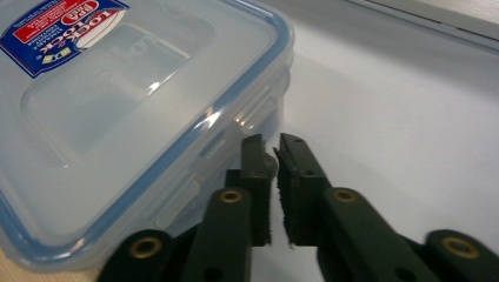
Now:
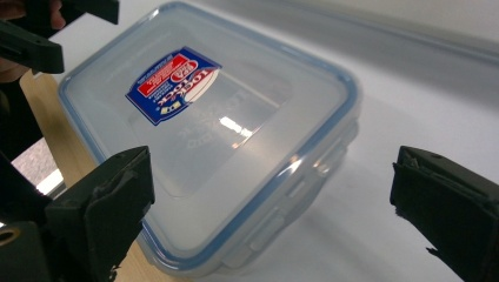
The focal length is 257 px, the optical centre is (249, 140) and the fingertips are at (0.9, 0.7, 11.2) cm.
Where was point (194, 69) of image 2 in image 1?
[93, 10]
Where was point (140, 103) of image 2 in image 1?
[15, 51]
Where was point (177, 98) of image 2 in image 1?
[66, 43]
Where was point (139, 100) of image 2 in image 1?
[14, 47]
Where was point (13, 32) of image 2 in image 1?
out of view
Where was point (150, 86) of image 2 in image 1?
[31, 30]
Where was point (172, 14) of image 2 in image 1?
out of view
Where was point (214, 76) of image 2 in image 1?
[118, 18]
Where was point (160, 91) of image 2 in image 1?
[45, 35]
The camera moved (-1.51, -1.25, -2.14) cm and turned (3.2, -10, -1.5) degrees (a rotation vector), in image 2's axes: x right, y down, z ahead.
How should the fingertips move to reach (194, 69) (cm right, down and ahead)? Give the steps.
Same point in image 1: (93, 10)
Lens distortion: small
Corrected for the turn = (93, 10) rotated by (-3.2, 10, 1.5) degrees = (155, 34)
Parallax in x = 155 - 194 = -39 px
Pixels from centre = 155 - 249 = -94 px
Depth = (focal length * move right - pixels from centre * move ahead) / parallax = (257 * (-1.51) - (-94) * (-2.14)) / (-39) = (-388.07 - 201.16) / (-39) = -589.23 / (-39) = 15.1 cm
Right of the camera = (x - centre x) * depth / focal length = (194 - 249) * 15.1 / 257 = -3.2 cm
Down from the camera = (y - centre y) * depth / focal length = (69 - 140) * 15.1 / 257 = -4.2 cm
From the fingertips = (right, down, depth) - fingertips = (-3.2, -4.2, 15.1) - (0.9, 0.7, 11.2) = (-4.1, -4.9, 3.9) cm
Would closing now pinch that exact spot? no
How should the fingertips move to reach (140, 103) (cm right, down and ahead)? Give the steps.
Same point in image 1: (15, 51)
Lens distortion: small
Corrected for the turn = (15, 51) rotated by (-3.2, 10, 1.5) degrees = (91, 72)
Parallax in x = 91 - 140 = -49 px
Pixels from centre = 91 - 249 = -158 px
Depth = (focal length * move right - pixels from centre * move ahead) / parallax = (257 * (-1.51) - (-158) * (-2.14)) / (-49) = (-388.07 - 338.12) / (-49) = -726.19 / (-49) = 14.8 cm
Right of the camera = (x - centre x) * depth / focal length = (140 - 249) * 14.8 / 257 = -6.3 cm
Down from the camera = (y - centre y) * depth / focal length = (103 - 140) * 14.8 / 257 = -2.1 cm
From the fingertips = (right, down, depth) - fingertips = (-6.3, -2.1, 14.8) - (0.9, 0.7, 11.2) = (-7.2, -2.8, 3.6) cm
Would closing now pinch that exact spot? no
